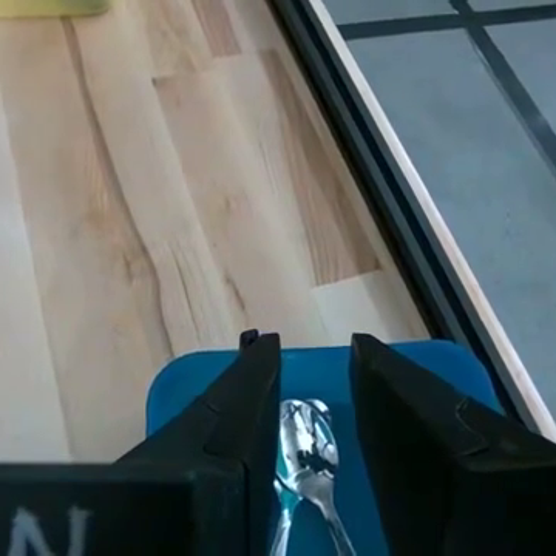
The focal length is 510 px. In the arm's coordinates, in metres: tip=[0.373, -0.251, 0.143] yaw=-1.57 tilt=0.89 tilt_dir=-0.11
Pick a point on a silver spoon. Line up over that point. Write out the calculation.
Silver spoon: at (306, 436)
Spot straight below the gripper: (261, 465)
Gap right in the image ≈ 0.017 m
Gap up in the image ≈ 0.008 m
Image right, in the arm's axes = (cos(yaw), sin(yaw)) = (cos(-1.57), sin(-1.57)) = (0.001, -1.000)
Image up, in the arm's axes = (-sin(yaw), cos(yaw)) = (1.000, 0.001)
Move = gap right * image right + gap up * image up = 0.017 * (0.001, -1.000) + 0.008 * (1.000, 0.001) = (0.008, -0.017) m
Target = tip + move = (0.373, -0.251) + (0.008, -0.017) = (0.381, -0.268) m
Distance to move = sqrt(0.008^2 + (-0.017)^2) = 0.019 m
Already lined up (within 0.02 m)? 0.019 < 0.02, so yes
